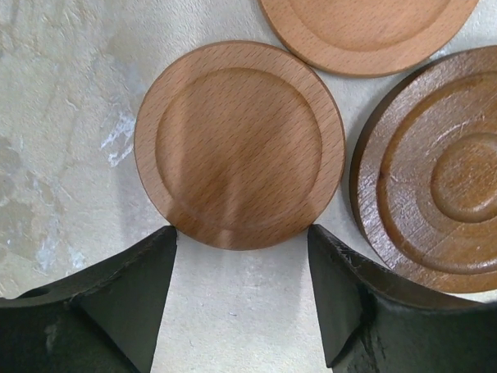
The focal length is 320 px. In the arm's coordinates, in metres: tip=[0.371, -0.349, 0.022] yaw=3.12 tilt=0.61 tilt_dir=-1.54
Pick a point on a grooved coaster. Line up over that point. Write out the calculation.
Grooved coaster: at (453, 168)
Going straight down, the gripper lands at: (241, 232)
Error right in the picture: about 0.092 m
Error up in the picture: about 0.031 m
Picture right, in the arm's axes = (cos(yaw), sin(yaw)) = (cos(3.12), sin(3.12)) = (-1.000, 0.022)
Picture up, in the arm's axes = (-sin(yaw), cos(yaw)) = (-0.022, -1.000)
Move = error right * picture right + error up * picture up = 0.092 * (-1.000, 0.022) + 0.031 * (-0.022, -1.000) = (-0.093, -0.029) m
Goal = tip + move = (0.371, -0.349) + (-0.093, -0.029) = (0.278, -0.378) m
Length of the move = sqrt((-0.093)^2 + (-0.029)^2) = 0.097 m
Lined up already (within 0.02 m)? 0.097 >= 0.02, so no
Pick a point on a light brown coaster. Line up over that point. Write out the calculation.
Light brown coaster: at (239, 143)
Going straight down, the gripper lands at: (241, 232)
Error right in the picture: about 0.000 m
Error up in the picture: about 0.042 m
Picture right, in the arm's axes = (cos(yaw), sin(yaw)) = (cos(3.12), sin(3.12)) = (-1.000, 0.022)
Picture up, in the arm's axes = (-sin(yaw), cos(yaw)) = (-0.022, -1.000)
Move = error right * picture right + error up * picture up = 0.000 * (-1.000, 0.022) + 0.042 * (-0.022, -1.000) = (-0.001, -0.042) m
Goal = tip + move = (0.371, -0.349) + (-0.001, -0.042) = (0.370, -0.391) m
Length of the move = sqrt((-0.001)^2 + (-0.042)^2) = 0.042 m
Lined up already (within 0.02 m)? 0.042 >= 0.02, so no
